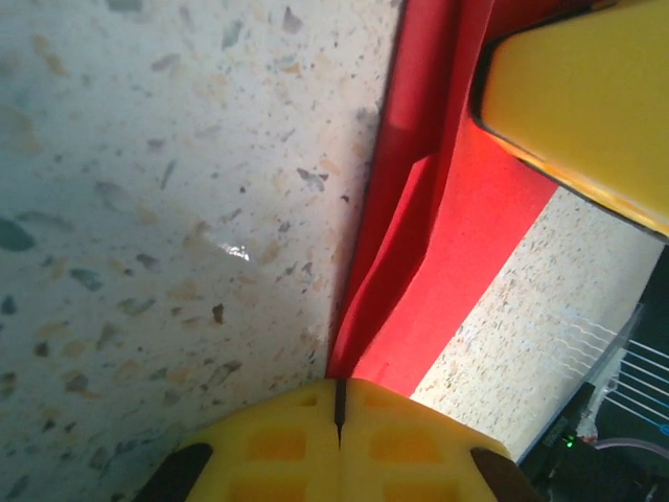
(1) Along the viewing direction, how far away is the tabletop at 157,209? I need it in centimeters.
Solution: Close to 5.1 centimeters.
(2) What's the depth of the point at 561,454 in this frame? I need it in centimeters.
Solution: Its depth is about 35.8 centimeters.
(3) So how far is the point at 360,90 from the tabletop at 157,209? I need it in centimeters.
Solution: It comes to 3.7 centimeters.
(4) The point at 602,245 closer than 50 centimeters to the lens?
Solution: Yes.
(5) How far back from the lens is the point at 275,453? I need it in centimeters.
Solution: I'd estimate 6.4 centimeters.
